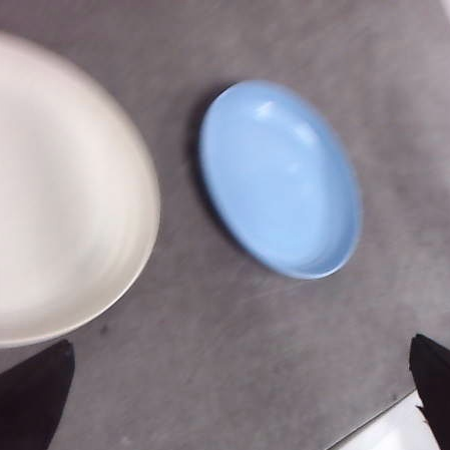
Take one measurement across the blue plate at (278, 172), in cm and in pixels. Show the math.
Actual size ~ 19.6 cm
Edge pixels: (233, 86), (327, 274)
Apparent size = sqrt((327 - 233)**2 + (274 - 86)**2) = 210 px
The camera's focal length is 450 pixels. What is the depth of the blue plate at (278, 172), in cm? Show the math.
Distance from the camera = focal length * actual size / apparent size = 450 * 19.6 / 210 = 42.0 cm
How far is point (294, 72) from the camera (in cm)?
53.9
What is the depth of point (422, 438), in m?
0.49
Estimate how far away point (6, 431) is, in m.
0.09
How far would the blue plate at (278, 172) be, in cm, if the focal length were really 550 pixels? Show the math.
Distance from the camera = focal length * actual size / apparent size = 550 * 19.6 / 210 = 51.3 cm
